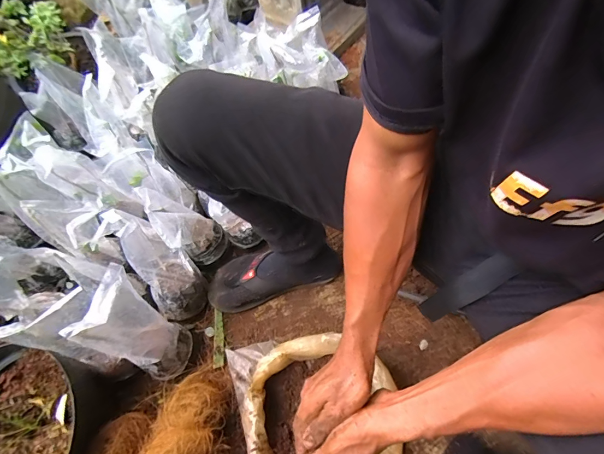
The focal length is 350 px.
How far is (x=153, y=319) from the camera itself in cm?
59.0

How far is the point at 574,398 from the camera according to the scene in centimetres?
26.2

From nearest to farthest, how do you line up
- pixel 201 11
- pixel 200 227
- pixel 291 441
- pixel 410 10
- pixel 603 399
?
pixel 410 10 → pixel 603 399 → pixel 291 441 → pixel 200 227 → pixel 201 11

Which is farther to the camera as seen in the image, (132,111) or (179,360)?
(132,111)

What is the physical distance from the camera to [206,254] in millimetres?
687

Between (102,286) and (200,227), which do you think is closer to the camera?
(102,286)

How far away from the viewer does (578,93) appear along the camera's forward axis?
18.9 centimetres

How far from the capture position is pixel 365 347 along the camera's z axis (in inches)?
15.26

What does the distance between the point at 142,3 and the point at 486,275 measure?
48.63 inches

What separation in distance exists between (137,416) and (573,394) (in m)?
0.613

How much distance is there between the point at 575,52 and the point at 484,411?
0.276 metres

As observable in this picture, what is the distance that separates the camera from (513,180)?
0.239 m

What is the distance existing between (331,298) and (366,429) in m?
0.332

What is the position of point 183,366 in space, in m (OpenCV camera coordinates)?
(-0.205, 0.241, 0.609)

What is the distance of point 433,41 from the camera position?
0.220 meters

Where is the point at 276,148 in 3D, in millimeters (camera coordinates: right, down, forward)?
(-26, -80, 357)

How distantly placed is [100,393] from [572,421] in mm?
676

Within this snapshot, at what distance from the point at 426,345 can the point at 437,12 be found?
0.558 metres

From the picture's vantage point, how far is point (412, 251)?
372 mm

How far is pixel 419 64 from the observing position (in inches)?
9.20

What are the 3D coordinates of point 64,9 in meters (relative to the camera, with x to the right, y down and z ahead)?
(-0.838, -0.768, 1.243)

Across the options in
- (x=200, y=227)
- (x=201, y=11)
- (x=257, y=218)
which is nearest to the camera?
(x=257, y=218)
